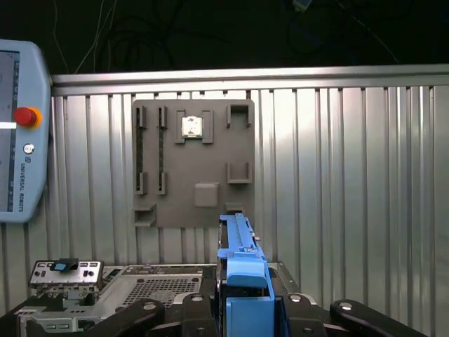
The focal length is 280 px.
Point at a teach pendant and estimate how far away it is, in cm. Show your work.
Pixel: (21, 134)
Edge pixels: (25, 41), (25, 222)
Apparent size = 222 − 41 = 181 px
Actual size ≈ 29.3 cm
Distance from the camera = focal length × actual size / apparent size = 280 × 29.3 / 181 = 45.3 cm
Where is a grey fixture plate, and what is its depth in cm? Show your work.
Pixel: (193, 161)
Edge pixels: (193, 99), (194, 227)
Apparent size = √((194 − 193)² + (227 − 99)²) = 128 px
Actual size ≈ 21.8 cm
Distance from the camera = focal length × actual size / apparent size = 280 × 21.8 / 128 = 47.7 cm
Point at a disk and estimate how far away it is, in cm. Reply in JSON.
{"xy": [242, 269], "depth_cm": 12.7}
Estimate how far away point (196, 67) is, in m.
1.309
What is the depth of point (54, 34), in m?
1.315
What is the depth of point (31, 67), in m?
0.443
